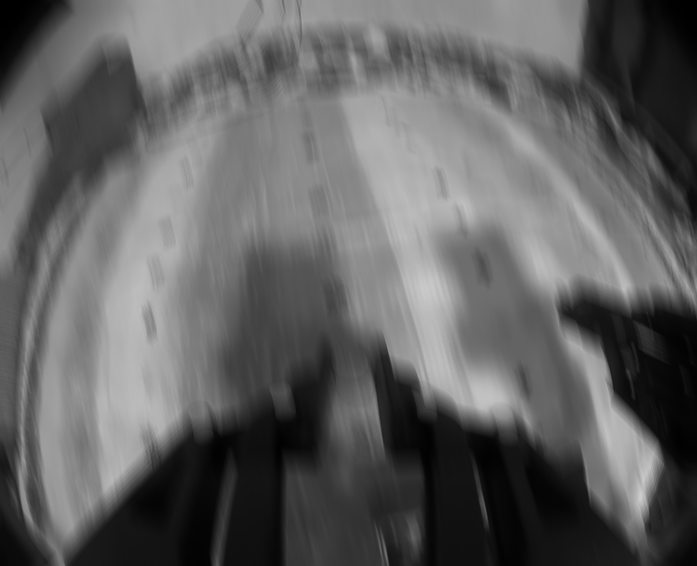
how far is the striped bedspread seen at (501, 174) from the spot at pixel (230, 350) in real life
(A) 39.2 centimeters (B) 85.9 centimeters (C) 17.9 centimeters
A
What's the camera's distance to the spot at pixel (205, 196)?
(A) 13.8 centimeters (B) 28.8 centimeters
B
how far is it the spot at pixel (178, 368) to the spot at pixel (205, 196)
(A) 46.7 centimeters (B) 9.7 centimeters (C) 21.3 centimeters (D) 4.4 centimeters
C
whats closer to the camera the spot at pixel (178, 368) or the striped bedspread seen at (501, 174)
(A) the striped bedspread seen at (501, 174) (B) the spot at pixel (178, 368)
B
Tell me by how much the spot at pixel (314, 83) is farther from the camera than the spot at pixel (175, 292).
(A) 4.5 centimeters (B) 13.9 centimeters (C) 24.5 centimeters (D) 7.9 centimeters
C
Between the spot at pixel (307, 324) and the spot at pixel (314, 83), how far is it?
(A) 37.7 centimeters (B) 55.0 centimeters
B
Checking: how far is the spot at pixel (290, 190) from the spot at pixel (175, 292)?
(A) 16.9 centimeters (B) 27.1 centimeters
A
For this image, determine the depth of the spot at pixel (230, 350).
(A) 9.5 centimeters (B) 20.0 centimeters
B
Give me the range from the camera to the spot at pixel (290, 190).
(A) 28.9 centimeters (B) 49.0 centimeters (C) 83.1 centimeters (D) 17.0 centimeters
A
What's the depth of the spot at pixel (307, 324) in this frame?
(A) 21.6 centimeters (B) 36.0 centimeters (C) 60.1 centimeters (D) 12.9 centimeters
A
